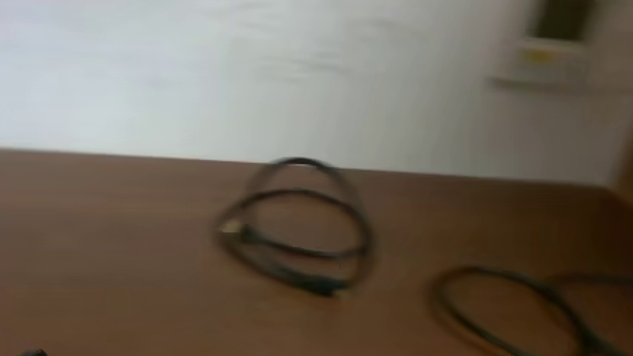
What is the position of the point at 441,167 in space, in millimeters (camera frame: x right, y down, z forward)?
(175, -14, 679)

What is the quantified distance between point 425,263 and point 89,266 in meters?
0.309

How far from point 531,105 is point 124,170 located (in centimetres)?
53.7

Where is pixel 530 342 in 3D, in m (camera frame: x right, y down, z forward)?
(0.171, 0.132, 0.381)

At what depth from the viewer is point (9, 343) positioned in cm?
30.0

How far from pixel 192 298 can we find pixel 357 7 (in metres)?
0.385

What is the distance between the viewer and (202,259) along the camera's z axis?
0.417m

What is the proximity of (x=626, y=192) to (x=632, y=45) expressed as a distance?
0.677 ft

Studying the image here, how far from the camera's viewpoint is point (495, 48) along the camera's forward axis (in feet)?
2.018

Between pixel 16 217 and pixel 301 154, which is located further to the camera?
pixel 301 154

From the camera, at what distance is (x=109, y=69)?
55.1 centimetres

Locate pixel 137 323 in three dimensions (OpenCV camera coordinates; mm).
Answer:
(-132, 107, 334)

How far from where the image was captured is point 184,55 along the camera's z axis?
56.0 centimetres

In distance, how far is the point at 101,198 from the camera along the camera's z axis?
49.2cm

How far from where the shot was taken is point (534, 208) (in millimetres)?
622

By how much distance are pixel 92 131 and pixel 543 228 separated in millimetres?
560

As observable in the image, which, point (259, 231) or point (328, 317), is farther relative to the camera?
point (259, 231)

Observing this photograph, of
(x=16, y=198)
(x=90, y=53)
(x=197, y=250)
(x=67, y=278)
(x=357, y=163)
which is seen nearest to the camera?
(x=67, y=278)

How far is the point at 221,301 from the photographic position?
372mm

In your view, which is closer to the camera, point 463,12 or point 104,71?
point 104,71

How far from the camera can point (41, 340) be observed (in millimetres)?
307

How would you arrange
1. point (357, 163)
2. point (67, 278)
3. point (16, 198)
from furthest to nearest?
point (357, 163)
point (16, 198)
point (67, 278)

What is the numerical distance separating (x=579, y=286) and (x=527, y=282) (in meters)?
0.055
